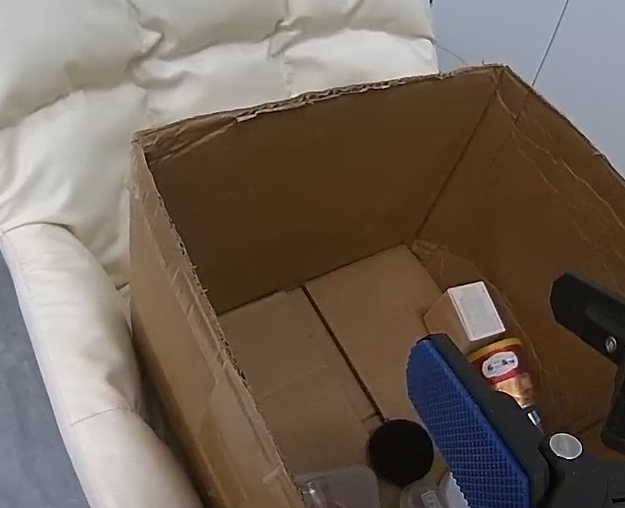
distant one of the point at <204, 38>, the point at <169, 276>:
The point at <204, 38>.
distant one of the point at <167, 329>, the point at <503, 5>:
The point at <503, 5>.
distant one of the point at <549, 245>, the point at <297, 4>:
The point at <297, 4>.
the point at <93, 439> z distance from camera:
231 millimetres.
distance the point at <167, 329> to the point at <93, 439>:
78 millimetres.
